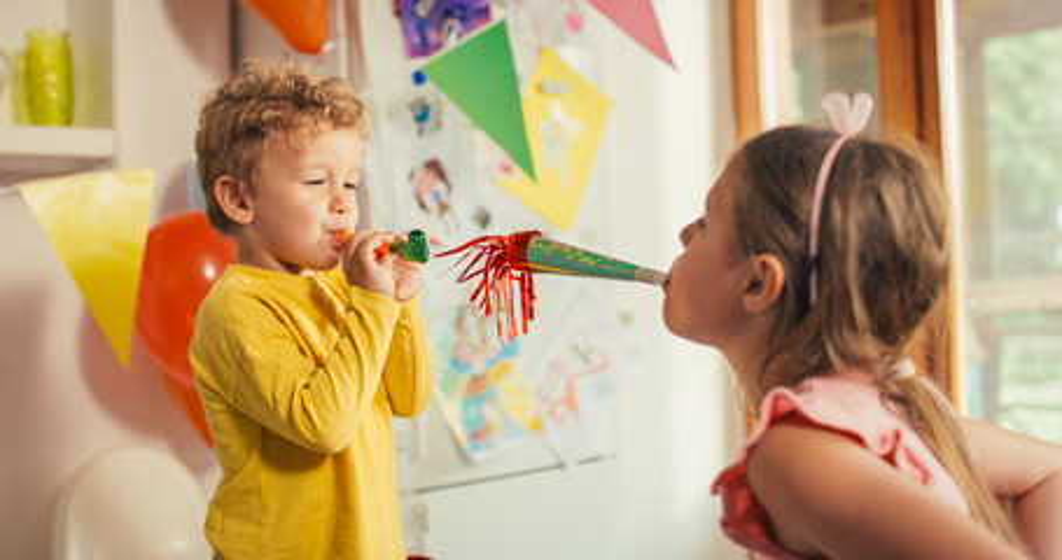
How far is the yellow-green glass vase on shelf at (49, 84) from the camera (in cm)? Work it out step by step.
Edges: (49, 29), (49, 125)
Real size ≈ 17.7 cm
Apparent size = 125 - 29 = 96 px
Focal length ≈ 1050 px
Distance from the camera = focal length · real size / apparent size = 1050 · 17.7 / 96 = 193.6 cm
